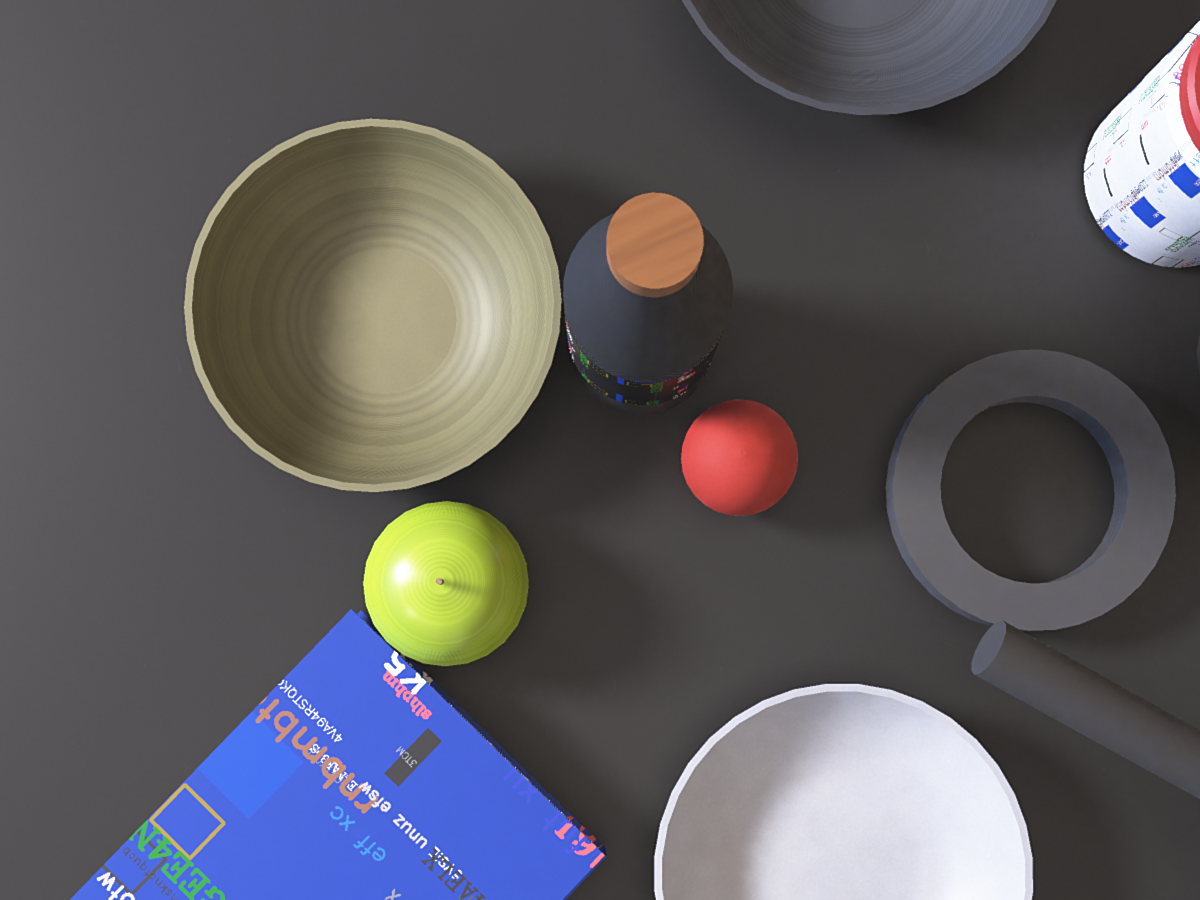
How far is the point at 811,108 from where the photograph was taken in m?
0.89

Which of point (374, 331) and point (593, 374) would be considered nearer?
point (593, 374)

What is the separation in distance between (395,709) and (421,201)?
0.21 meters

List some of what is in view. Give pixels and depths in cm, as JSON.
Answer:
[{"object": "ball", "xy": [739, 457], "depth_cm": 83.3}]

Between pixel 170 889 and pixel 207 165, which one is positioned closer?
pixel 170 889

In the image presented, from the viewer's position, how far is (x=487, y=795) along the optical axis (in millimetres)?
833

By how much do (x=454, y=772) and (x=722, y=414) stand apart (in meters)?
0.18

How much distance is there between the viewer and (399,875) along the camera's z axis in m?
0.83

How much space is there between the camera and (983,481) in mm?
879

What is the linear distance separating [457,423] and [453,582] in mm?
79

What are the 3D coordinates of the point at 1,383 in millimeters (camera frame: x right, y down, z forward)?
(-249, -28, 883)

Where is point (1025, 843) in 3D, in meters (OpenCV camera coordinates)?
(0.167, 0.155, 0.834)

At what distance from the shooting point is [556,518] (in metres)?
0.88

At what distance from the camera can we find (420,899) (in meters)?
0.83

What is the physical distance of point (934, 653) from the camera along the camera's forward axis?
87.3 cm

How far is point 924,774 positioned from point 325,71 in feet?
1.26

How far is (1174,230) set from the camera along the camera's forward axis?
2.700 ft
